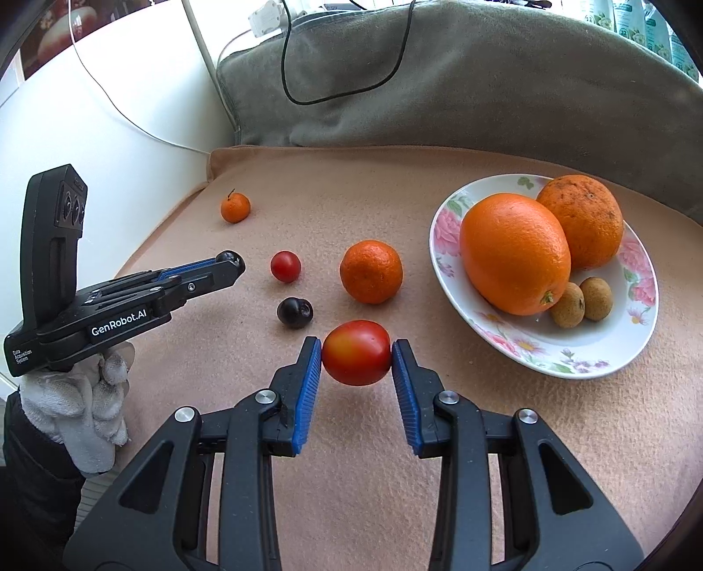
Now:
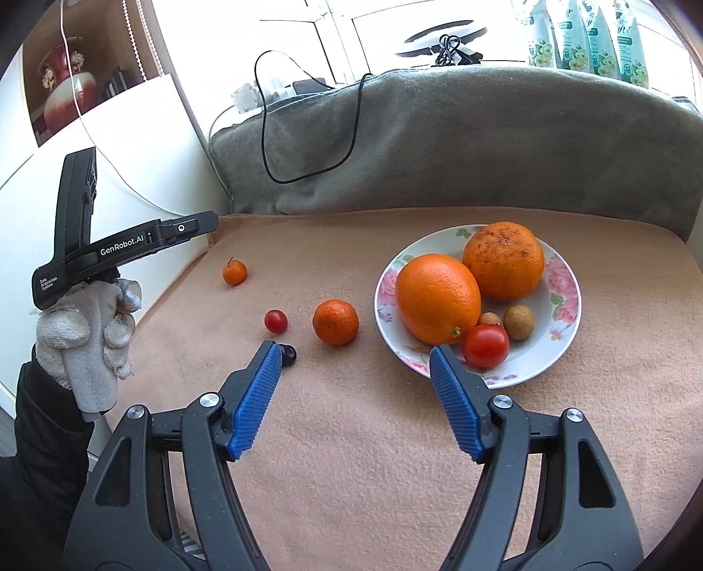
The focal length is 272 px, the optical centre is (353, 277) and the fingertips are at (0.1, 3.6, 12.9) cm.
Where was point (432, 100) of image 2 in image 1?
[499, 31]
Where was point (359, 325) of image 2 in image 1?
[402, 278]
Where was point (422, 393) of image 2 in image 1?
[486, 379]
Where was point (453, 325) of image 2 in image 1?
[547, 289]
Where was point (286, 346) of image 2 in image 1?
[300, 300]
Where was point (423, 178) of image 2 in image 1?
[479, 115]
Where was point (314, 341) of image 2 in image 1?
[338, 295]
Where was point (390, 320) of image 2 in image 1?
[452, 274]
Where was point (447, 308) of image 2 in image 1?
[545, 265]
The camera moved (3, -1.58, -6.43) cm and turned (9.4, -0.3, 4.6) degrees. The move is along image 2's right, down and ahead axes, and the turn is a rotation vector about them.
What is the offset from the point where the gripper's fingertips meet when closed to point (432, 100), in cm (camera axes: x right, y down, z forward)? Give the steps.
In image 1: (499, 31)
Lens distortion: too large to triangulate
Depth by eye ≈ 23.3 cm
Right of the camera ≈ 8.4 cm
Down from the camera ≈ -18.6 cm
Offset = (right, down, depth) - fingertips = (8.4, -18.6, 23.3) - (0.1, 3.6, 12.9) = (8.3, -22.2, 10.4) cm
Between the fingers? no
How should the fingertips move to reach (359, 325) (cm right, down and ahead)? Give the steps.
In image 1: (402, 278)
Lens distortion: small
Corrected for the turn = (402, 278) rotated by (-9.4, 0.3, -4.6) degrees = (406, 319)
Disparity in x = 406 - 359 = 47 px
Pixels from centre = 406 - 353 = 53 px
Depth = (focal length × move right - pixels from centre × move ahead) / disparity = (272 × 3 - 53 × (-6.43)) / 47 = (816 - (-340.79)) / 47 = 1156.79 / 47 = 24.6 cm
Right of the camera = (x - centre x) × depth / focal length = (359 - 353) × 24.6 / 272 = 0.5 cm
Down from the camera = (y - centre y) × depth / focal length = (325 - 277) × 24.6 / 272 = 4.3 cm
Offset = (right, down, depth) - fingertips = (0.5, 4.3, 24.6) - (0.1, 3.6, 12.9) = (0.4, 0.7, 11.7) cm
Between the fingers? no
